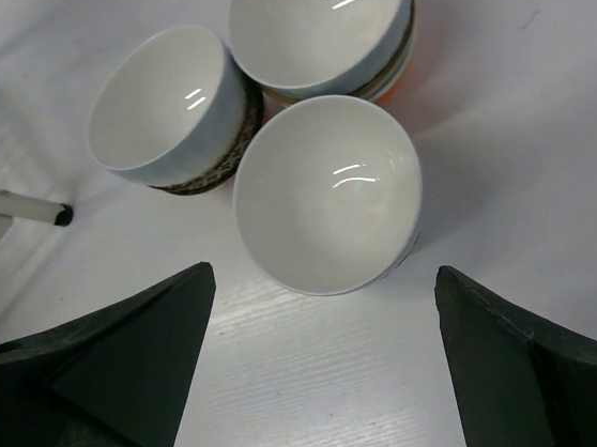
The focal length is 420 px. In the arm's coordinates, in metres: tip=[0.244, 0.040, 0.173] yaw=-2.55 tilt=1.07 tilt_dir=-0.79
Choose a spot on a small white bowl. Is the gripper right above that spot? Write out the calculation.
Small white bowl: at (326, 190)
Where the gripper would land: (376, 281)
Error right in the picture ≈ -0.048 m
Error up in the picture ≈ 0.065 m
Picture right, in the arm's axes = (cos(yaw), sin(yaw)) = (cos(-2.55), sin(-2.55)) = (-0.830, -0.558)
Picture up, in the arm's axes = (-sin(yaw), cos(yaw)) = (0.558, -0.830)
Move = error right × picture right + error up × picture up = -0.048 × (-0.830, -0.558) + 0.065 × (0.558, -0.830) = (0.076, -0.027) m
Goal = tip + move = (0.244, 0.040) + (0.076, -0.027) = (0.320, 0.013) m
Length of the move = √(0.076² + (-0.027)²) = 0.081 m
Lined up (within 0.02 m)? 0.081 ≥ 0.02, so no
